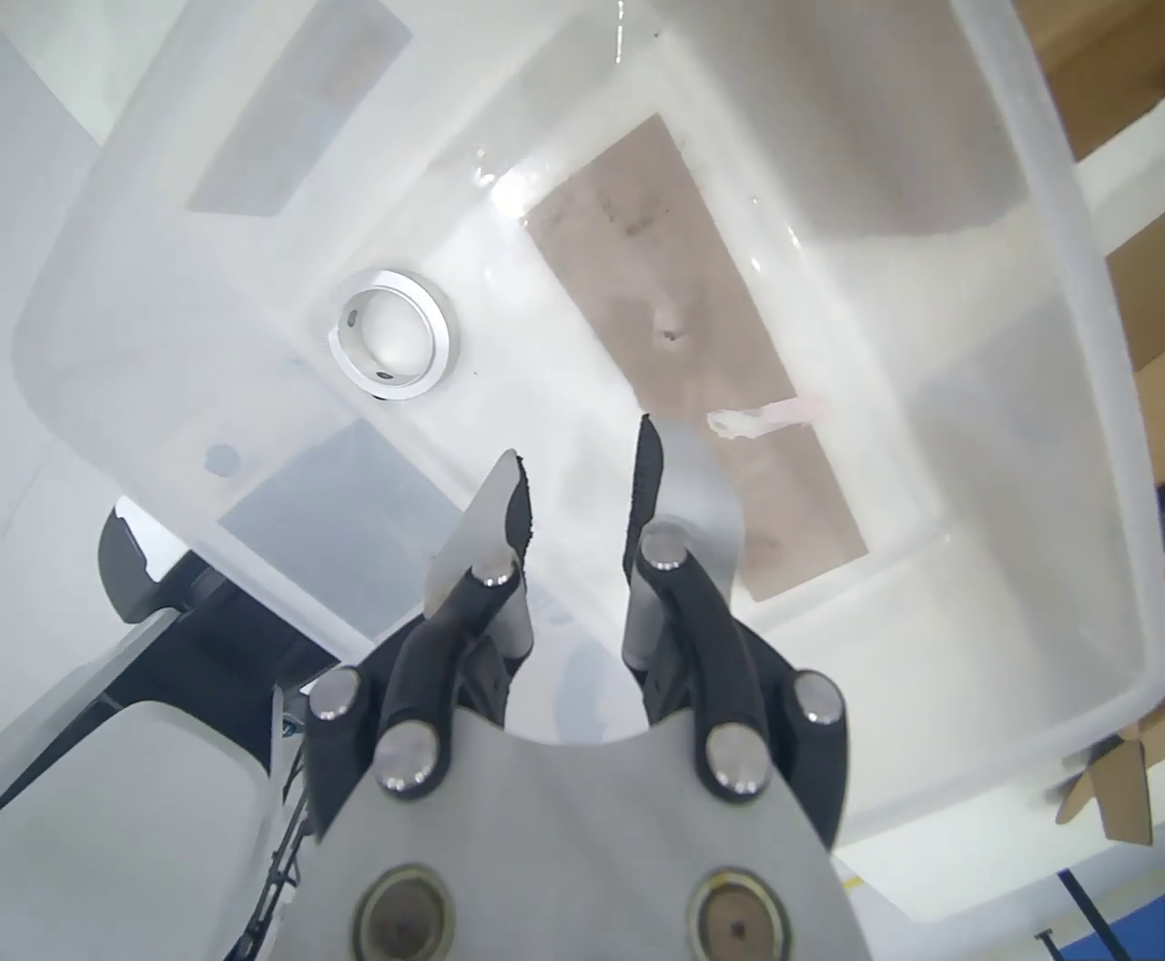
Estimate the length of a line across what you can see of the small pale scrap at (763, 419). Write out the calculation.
Real span ≈ 4.8 cm
Opposite edges: (711, 429), (822, 410)
Span in the image = √((822 − 711)² + (429 − 410)²) = 113 px
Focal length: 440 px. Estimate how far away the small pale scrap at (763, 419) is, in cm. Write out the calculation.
Depth = focal length × real span / span in the image = 440 × 4.8 / 113 = 18.7 cm
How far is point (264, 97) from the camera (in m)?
0.080
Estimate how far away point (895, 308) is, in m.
0.166
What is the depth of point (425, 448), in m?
0.197
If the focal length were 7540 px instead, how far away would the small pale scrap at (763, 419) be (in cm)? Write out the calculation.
Depth = focal length × real span / span in the image = 7540 × 4.8 / 113 = 320.3 cm
